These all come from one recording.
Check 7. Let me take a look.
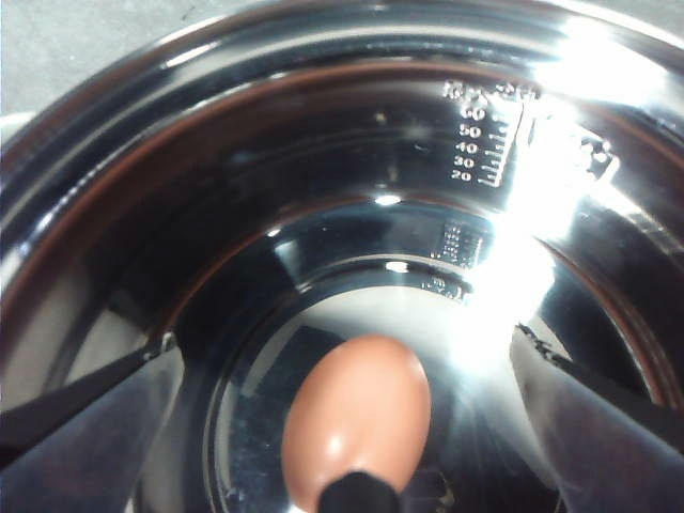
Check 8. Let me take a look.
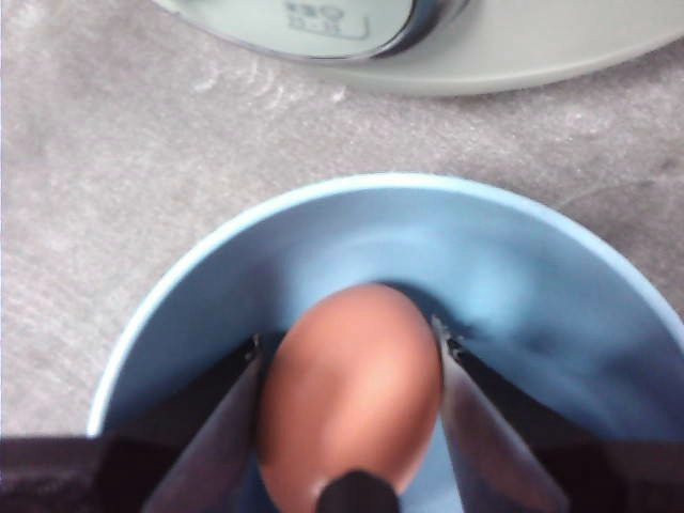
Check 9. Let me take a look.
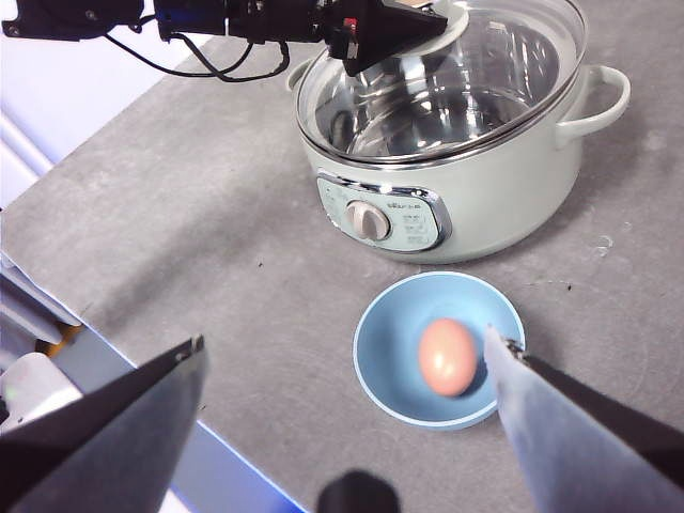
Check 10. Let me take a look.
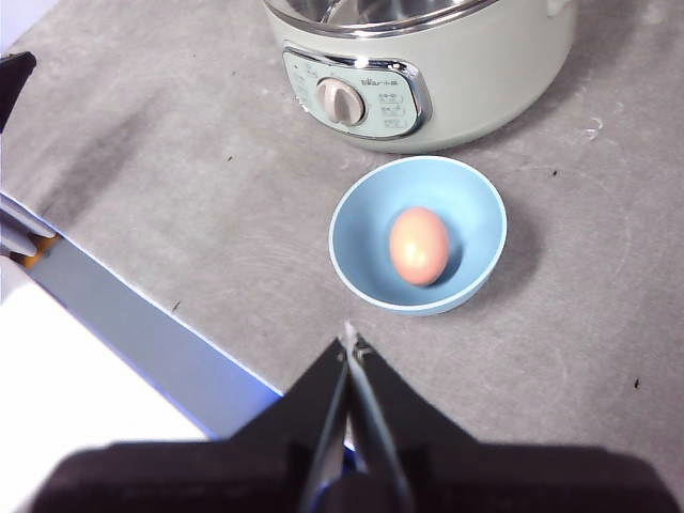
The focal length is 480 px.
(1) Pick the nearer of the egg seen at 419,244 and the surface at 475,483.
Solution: The surface at 475,483.
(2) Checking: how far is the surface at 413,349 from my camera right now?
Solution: 0.346 m.
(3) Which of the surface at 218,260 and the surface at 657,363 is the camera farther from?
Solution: The surface at 218,260.
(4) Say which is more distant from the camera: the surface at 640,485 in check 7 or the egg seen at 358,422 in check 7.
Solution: The egg seen at 358,422 in check 7.
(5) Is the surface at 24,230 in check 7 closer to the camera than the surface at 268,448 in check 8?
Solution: No.
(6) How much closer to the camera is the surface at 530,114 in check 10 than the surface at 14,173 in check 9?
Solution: 0.933 m.
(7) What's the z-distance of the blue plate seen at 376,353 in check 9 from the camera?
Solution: 0.371 m.
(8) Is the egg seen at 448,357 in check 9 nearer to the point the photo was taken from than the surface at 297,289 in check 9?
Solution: Yes.
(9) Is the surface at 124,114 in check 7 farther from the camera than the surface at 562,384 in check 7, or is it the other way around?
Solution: The surface at 124,114 in check 7.
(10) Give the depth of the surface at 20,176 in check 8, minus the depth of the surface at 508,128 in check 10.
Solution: -0.230 m.
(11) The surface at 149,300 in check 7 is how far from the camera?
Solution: 0.170 m.
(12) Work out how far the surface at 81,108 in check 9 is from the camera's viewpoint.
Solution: 1.355 m.
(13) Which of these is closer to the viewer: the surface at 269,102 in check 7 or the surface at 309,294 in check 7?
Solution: The surface at 269,102 in check 7.
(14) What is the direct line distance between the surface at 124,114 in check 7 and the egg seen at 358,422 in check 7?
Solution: 0.112 m.
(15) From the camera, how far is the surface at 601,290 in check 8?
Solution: 0.095 m.
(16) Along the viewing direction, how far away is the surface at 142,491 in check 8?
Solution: 0.070 m.
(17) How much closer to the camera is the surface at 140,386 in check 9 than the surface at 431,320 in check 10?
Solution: 0.254 m.
